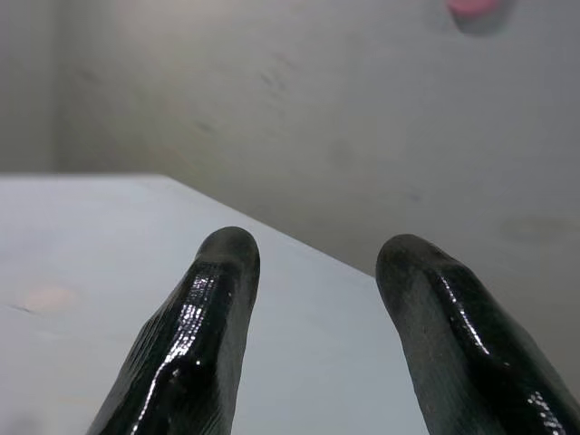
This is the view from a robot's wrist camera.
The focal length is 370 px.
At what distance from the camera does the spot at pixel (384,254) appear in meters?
approximately 0.099m
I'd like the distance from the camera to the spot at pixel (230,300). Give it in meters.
approximately 0.067m
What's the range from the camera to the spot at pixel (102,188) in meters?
approximately 0.770m
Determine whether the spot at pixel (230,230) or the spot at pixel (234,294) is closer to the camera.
the spot at pixel (234,294)
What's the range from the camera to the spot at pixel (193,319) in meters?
approximately 0.061m
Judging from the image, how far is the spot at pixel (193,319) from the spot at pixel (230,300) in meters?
approximately 0.008m
